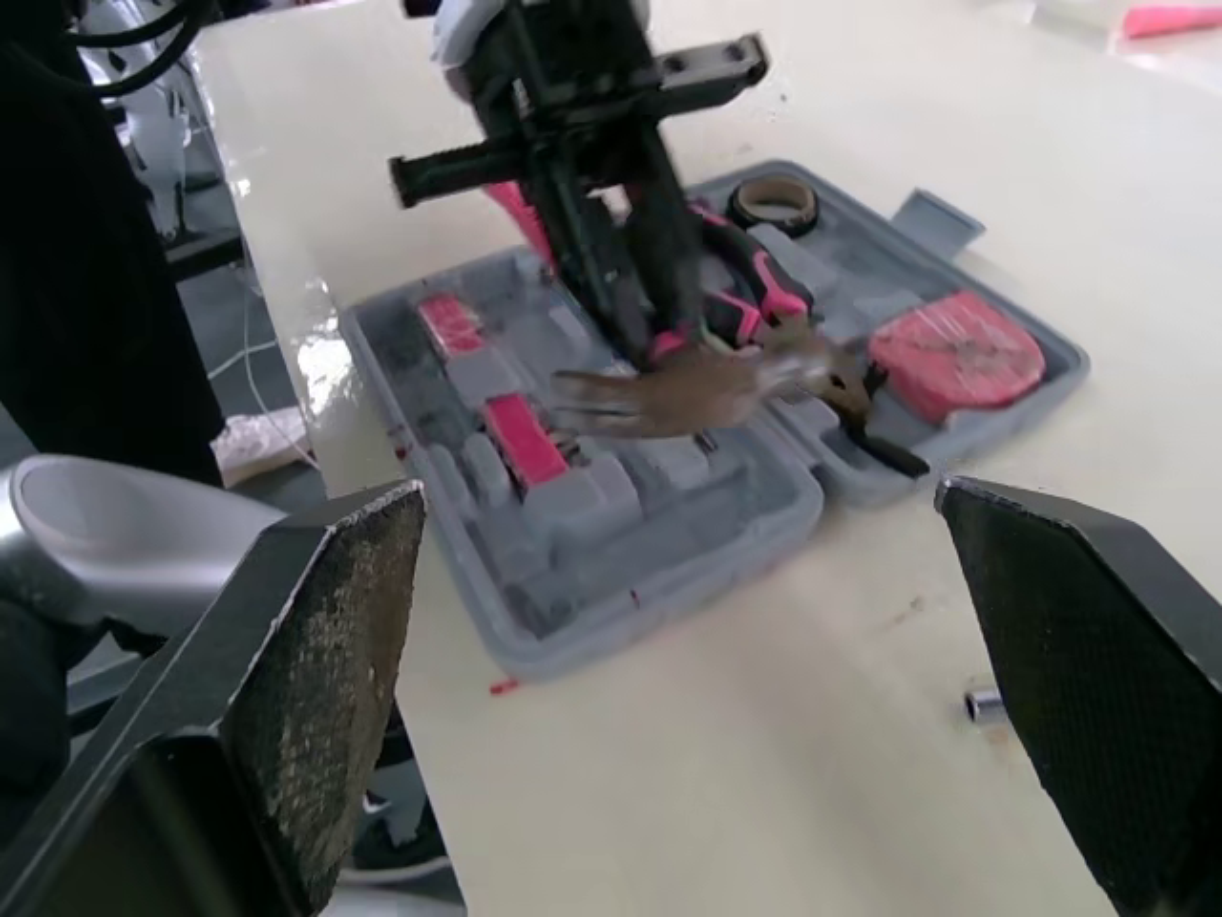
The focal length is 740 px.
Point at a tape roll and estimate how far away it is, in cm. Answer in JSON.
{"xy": [774, 197], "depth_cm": 38.0}
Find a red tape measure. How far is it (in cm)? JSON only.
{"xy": [953, 348], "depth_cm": 28.6}
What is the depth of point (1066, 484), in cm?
25.9
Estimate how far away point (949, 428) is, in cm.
26.6
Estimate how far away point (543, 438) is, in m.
0.271
